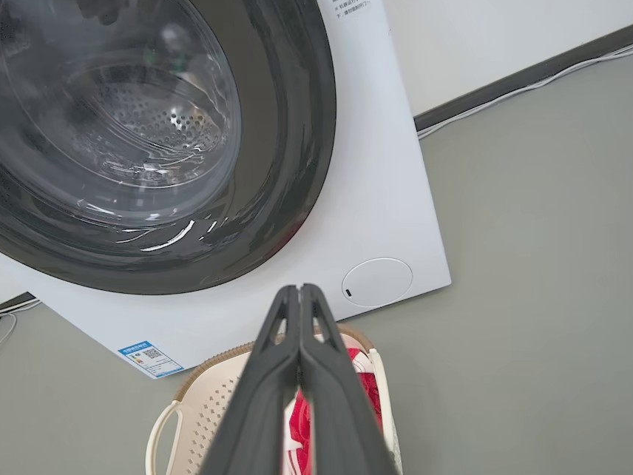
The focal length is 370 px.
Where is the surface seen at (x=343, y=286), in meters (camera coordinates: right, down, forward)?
(0.040, 0.074, 0.550)

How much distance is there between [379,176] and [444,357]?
0.279 m

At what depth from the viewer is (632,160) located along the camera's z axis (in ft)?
2.036

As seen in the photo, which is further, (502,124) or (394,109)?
(502,124)

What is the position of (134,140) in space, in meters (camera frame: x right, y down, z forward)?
(-0.215, -0.115, 0.418)

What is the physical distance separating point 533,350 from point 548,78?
707 millimetres

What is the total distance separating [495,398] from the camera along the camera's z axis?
463 millimetres

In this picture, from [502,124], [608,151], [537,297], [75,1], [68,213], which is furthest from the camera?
[502,124]

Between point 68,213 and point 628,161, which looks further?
point 628,161

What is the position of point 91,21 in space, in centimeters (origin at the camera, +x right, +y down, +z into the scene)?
(-21.9, -21.1, 33.4)

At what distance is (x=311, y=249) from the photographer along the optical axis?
50.1 centimetres

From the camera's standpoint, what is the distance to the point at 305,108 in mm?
344

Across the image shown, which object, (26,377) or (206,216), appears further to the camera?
(26,377)

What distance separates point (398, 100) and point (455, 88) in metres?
0.591

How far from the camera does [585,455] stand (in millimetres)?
389

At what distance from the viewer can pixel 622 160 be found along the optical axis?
0.631m

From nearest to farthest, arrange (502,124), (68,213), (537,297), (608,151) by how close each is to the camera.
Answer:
(68,213) → (537,297) → (608,151) → (502,124)

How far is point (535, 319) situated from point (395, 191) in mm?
269

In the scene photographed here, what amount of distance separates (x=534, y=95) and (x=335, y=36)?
0.718 m

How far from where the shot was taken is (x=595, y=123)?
0.715m

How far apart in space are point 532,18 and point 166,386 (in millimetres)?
1081

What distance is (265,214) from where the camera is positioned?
0.423 meters

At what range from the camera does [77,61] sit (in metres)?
0.359
